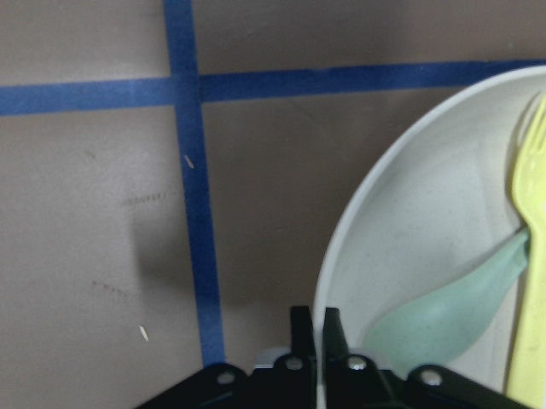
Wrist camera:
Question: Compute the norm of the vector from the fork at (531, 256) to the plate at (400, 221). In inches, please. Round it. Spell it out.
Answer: Three inches

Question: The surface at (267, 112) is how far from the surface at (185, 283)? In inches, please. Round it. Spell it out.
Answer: Three inches

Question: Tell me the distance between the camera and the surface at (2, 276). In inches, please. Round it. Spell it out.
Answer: Seven inches

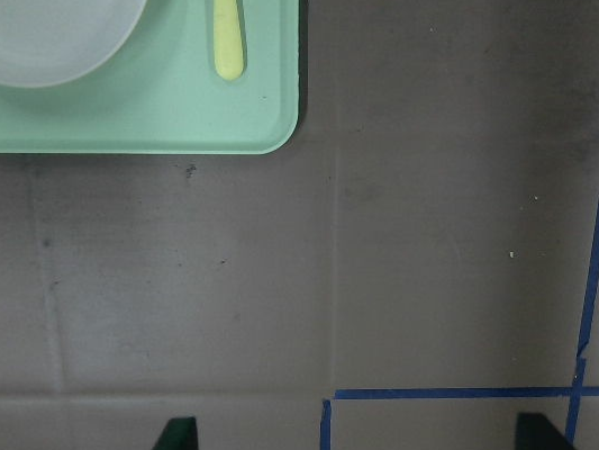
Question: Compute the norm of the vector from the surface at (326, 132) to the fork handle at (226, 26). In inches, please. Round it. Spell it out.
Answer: Four inches

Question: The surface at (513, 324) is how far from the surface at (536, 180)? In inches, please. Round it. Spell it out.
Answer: Five inches

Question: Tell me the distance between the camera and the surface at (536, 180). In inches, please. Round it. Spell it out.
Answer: Seventeen inches

